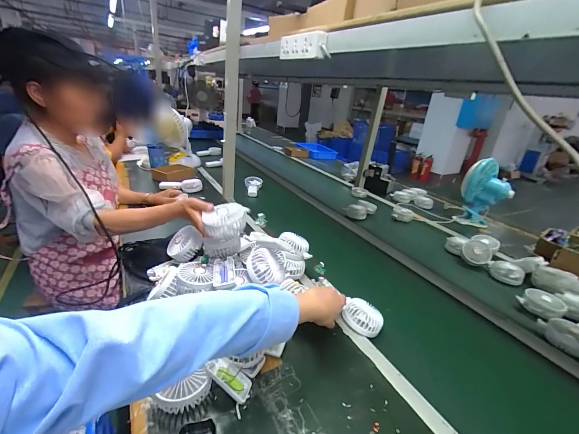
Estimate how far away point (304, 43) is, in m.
0.659
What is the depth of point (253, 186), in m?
1.365
